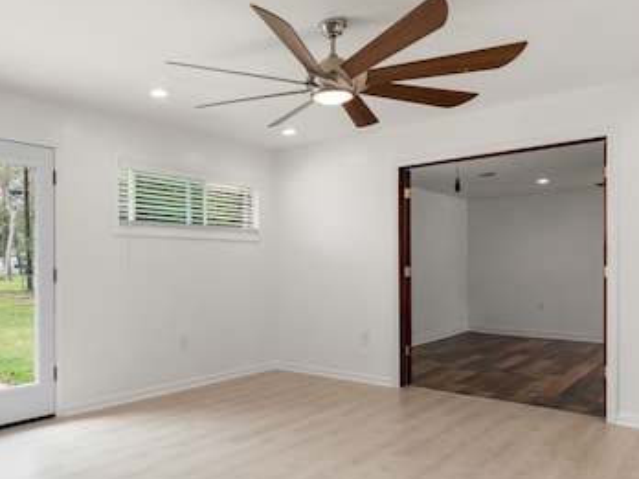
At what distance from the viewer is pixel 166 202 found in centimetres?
516

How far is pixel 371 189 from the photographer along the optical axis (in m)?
5.78

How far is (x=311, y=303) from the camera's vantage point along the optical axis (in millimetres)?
6156

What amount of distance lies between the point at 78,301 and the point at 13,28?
86.3 inches

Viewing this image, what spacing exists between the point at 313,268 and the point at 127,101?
2741mm

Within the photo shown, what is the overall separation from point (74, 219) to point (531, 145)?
3.82 meters

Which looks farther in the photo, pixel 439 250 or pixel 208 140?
pixel 439 250

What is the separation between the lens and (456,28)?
3.42m

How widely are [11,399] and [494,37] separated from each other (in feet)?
13.4

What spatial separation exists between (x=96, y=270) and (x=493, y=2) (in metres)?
3.40

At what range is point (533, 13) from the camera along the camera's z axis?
332 centimetres

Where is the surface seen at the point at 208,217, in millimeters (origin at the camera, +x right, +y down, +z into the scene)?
(-1167, -226, 5613)

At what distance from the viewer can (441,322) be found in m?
9.10

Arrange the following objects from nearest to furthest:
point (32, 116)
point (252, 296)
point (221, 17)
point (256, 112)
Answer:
point (221, 17), point (32, 116), point (256, 112), point (252, 296)

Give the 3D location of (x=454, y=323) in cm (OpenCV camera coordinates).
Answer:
(212, 140, 951)

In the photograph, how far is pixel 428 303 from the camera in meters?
8.72

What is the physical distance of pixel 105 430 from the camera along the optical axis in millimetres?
3792

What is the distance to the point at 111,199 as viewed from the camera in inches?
180

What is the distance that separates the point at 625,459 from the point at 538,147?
244cm

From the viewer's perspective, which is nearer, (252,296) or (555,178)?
(252,296)

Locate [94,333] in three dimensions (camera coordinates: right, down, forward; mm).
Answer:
(-1908, 794, 4388)

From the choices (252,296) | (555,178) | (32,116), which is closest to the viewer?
(32,116)

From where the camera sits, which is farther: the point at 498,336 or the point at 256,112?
the point at 498,336
